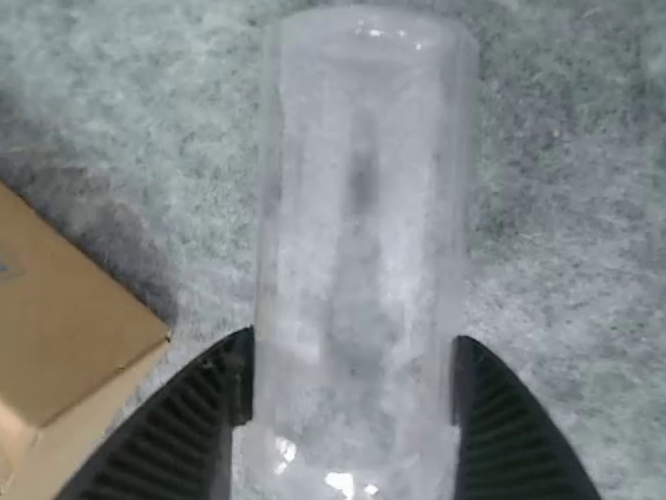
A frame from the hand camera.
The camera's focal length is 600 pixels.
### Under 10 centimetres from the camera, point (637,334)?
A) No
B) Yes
A

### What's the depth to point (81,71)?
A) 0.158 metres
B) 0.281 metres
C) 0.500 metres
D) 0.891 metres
A

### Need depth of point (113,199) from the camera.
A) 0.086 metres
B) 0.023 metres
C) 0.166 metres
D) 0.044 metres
C

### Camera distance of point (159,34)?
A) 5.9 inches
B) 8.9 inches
A

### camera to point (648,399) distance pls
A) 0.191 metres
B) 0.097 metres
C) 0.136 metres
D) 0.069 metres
C

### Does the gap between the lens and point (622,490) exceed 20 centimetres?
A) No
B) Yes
A

